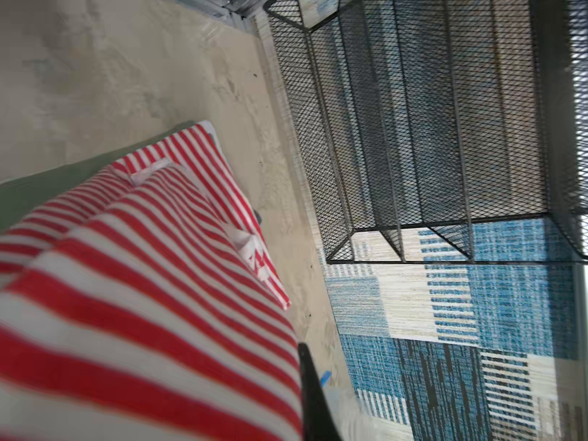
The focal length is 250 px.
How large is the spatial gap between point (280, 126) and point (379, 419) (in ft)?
2.14

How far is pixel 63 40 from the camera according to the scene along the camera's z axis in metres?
0.19

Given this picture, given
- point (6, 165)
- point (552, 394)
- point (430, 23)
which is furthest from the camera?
point (552, 394)

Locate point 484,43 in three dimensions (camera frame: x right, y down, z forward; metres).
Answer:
(0.238, -0.206, 0.302)

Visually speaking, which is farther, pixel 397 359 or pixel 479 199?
pixel 397 359

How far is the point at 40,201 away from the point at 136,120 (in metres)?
0.10

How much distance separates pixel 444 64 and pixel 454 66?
13 millimetres

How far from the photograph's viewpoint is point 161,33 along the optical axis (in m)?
0.27

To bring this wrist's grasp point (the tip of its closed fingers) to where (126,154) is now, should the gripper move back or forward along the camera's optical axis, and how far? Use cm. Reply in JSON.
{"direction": "forward", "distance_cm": 12.7}

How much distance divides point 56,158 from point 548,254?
0.56 meters

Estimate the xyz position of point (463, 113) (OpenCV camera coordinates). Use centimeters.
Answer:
(23.4, -13.9, 33.8)

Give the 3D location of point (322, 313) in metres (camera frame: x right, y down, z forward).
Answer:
(0.056, 0.174, 0.501)

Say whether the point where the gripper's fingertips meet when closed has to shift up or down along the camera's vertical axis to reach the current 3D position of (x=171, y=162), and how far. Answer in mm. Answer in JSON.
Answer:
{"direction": "up", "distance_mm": 97}

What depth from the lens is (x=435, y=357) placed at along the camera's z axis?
1.551ft

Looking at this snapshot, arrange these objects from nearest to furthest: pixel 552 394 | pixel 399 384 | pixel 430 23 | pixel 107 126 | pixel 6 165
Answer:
pixel 6 165 → pixel 107 126 → pixel 430 23 → pixel 552 394 → pixel 399 384

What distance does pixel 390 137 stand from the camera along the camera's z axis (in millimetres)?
391

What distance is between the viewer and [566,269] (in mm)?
335

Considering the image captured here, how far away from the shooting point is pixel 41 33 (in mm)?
182

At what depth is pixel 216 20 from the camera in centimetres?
34.3

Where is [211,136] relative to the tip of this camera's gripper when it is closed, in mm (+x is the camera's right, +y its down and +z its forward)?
(-87, -131, 162)

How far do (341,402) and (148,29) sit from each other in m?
0.67

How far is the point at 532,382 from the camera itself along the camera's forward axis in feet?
1.32

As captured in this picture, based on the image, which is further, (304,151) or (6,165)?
(304,151)

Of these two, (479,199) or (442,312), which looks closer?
(479,199)

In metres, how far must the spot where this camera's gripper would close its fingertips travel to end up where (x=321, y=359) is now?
0.43

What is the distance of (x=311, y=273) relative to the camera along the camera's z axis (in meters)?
0.48

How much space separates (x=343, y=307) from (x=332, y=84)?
406 mm
